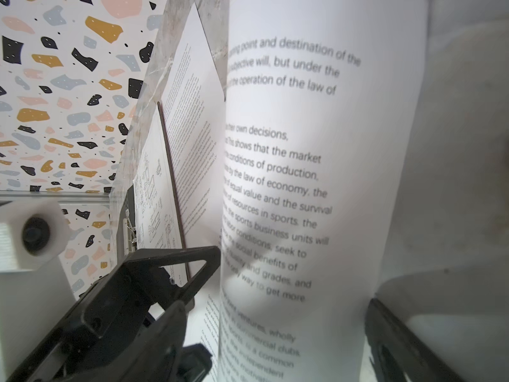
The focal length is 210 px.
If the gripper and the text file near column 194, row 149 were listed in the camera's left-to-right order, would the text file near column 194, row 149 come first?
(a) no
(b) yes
b

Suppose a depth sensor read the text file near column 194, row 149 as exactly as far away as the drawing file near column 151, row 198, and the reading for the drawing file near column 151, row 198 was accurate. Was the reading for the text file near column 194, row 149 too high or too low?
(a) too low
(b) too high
b

